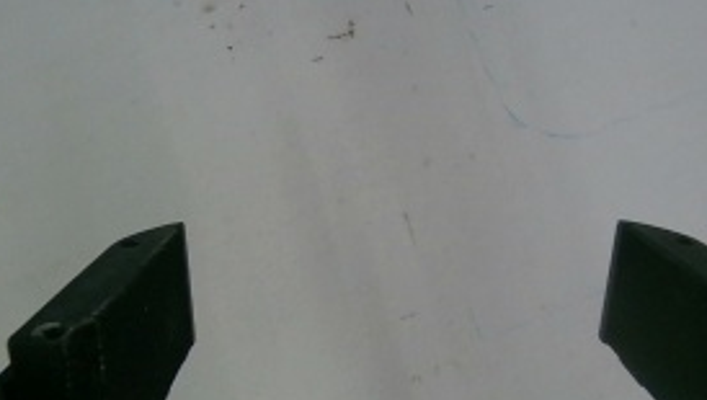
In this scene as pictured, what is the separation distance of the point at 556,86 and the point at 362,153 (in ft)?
0.329

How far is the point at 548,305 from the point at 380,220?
0.086 metres

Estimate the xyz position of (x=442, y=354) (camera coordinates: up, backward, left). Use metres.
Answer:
(-0.069, -0.246, -0.039)

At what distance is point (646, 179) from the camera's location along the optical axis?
26.9 centimetres

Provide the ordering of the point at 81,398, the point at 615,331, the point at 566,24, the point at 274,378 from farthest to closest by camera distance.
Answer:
the point at 566,24 → the point at 274,378 → the point at 615,331 → the point at 81,398

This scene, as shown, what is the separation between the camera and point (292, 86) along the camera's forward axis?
26.3 cm

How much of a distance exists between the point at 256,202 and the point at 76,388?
18.7 cm

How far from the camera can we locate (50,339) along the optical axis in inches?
2.55

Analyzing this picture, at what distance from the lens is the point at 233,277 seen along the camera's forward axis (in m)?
0.245

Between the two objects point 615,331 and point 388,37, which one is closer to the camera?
point 615,331

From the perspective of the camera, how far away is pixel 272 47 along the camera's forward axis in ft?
0.871

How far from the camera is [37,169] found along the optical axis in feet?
0.811

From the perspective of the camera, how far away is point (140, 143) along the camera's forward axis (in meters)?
0.253

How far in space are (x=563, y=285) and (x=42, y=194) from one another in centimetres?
23.7

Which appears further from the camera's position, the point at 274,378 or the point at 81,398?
the point at 274,378

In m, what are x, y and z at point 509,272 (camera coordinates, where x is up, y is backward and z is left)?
(-0.033, -0.255, -0.071)

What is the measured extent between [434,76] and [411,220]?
0.231 ft

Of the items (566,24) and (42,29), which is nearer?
(42,29)

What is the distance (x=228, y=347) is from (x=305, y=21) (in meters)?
0.154

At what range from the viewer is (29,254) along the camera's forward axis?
240mm

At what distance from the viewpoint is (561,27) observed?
0.917 feet

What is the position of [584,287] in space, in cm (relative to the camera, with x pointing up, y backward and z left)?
(-4.0, -25.7, -10.6)

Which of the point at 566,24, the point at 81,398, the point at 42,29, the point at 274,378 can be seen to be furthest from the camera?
the point at 566,24
